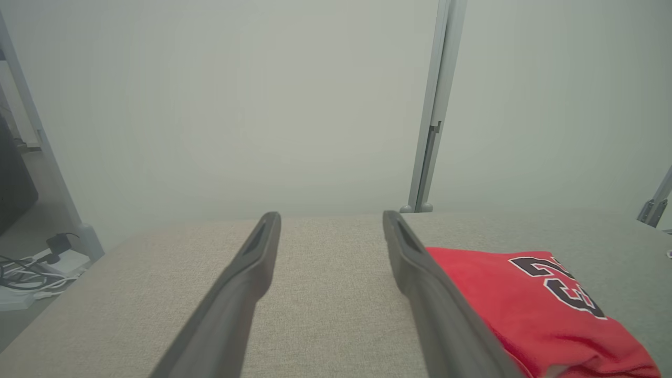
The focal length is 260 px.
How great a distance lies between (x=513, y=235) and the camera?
0.439m

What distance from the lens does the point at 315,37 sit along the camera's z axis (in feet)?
2.019

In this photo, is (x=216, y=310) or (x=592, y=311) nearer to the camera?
(x=216, y=310)

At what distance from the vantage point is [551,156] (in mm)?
818

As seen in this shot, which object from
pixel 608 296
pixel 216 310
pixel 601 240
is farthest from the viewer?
pixel 601 240

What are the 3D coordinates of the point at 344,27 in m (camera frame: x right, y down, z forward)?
(0.020, -0.420, 0.614)

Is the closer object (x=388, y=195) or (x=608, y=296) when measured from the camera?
(x=608, y=296)

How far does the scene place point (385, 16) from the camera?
616mm

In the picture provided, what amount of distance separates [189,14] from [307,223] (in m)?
0.546

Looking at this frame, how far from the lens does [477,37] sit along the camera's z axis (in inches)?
25.92

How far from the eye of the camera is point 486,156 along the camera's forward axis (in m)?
0.803

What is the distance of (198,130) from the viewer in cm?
66.2

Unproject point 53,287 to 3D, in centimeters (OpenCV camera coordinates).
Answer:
(-96.4, 30.2, 81.2)

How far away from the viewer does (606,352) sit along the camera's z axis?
0.215 m

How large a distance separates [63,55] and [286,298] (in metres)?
0.761

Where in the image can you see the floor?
[16, 324]

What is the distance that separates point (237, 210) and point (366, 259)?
522mm

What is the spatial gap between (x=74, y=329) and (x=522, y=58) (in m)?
1.060
